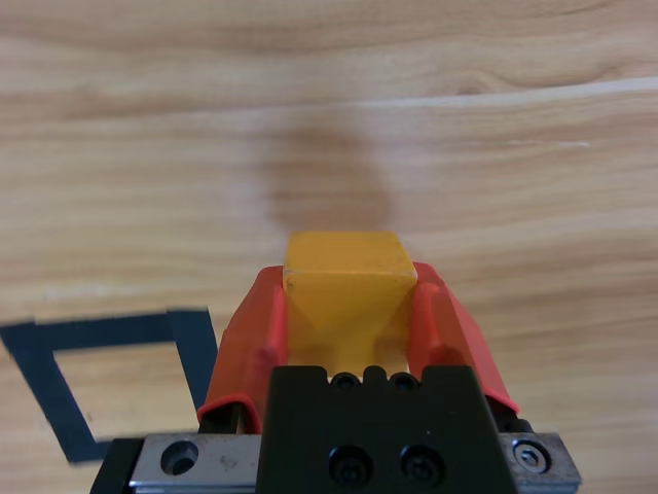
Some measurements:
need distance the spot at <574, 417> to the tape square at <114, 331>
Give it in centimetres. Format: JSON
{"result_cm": 26}
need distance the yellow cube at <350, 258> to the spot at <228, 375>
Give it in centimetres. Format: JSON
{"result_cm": 5}
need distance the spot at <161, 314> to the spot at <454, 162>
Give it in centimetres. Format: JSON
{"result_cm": 15}
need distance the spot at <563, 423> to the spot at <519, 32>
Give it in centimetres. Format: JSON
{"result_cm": 22}
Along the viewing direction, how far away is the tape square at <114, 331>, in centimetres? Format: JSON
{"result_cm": 19}
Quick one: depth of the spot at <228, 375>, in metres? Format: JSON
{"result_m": 0.09}
